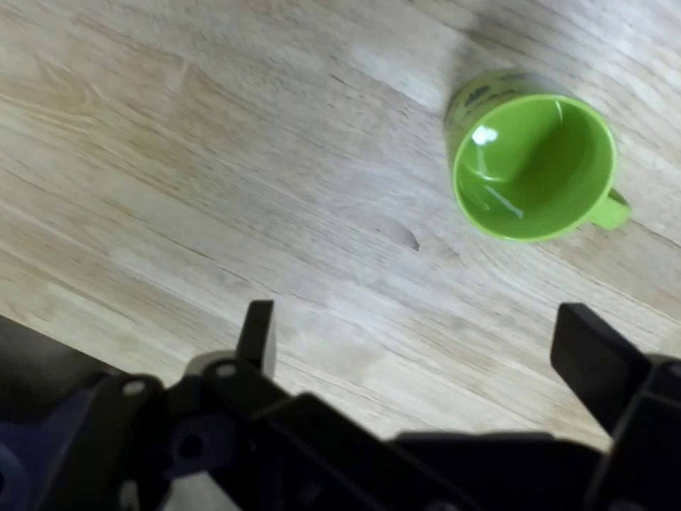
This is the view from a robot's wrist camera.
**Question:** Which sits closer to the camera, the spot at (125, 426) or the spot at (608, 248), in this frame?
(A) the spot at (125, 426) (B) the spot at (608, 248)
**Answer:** A

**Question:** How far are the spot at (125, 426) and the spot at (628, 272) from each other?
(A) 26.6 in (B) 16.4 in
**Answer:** B

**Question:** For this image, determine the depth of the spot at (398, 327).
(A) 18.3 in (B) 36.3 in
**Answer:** A

